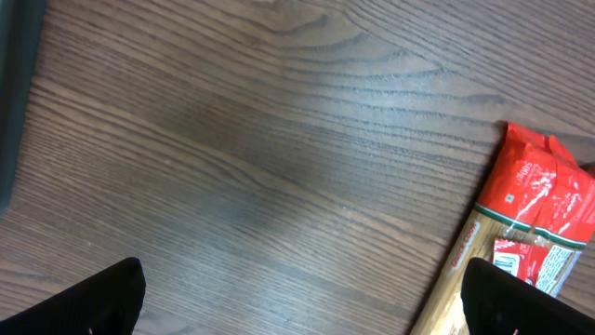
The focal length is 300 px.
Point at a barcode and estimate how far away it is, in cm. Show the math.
Location: (505, 260)
Edge pixels: (494, 262), (518, 265)
Size in pixels = sqrt((518 - 494)**2 + (265 - 262)**2) = 24 px
Physical size ~ 1.7 cm
Distance from the camera = focal length * physical size / size in pixels = 300 * 1.7 / 24 = 21.2 cm
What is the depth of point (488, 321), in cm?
7.7
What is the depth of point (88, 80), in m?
0.224
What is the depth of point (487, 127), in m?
0.232
